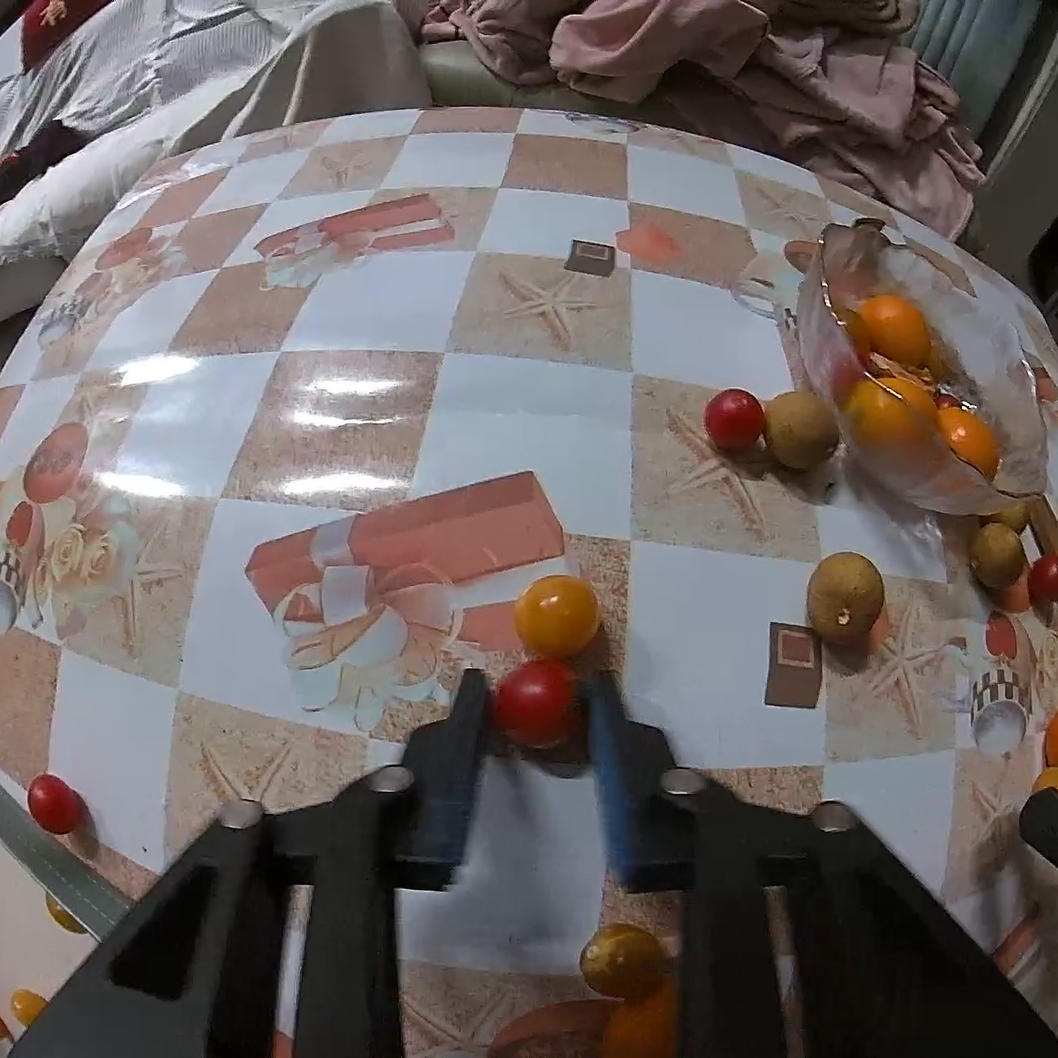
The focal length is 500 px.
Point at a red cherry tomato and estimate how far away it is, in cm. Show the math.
Location: (535, 714)
Edge pixels: (529, 661), (540, 747)
Size in the image = sqrt((540 - 529)^2 + (747 - 661)^2) = 87 px
Physical size: about 2.1 cm
Distance from the camera = focal length * physical size / size in the image = 500 * 2.1 / 87 = 12.1 cm
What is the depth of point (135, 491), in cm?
14.1
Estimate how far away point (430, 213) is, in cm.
19.5
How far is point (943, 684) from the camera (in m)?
0.133
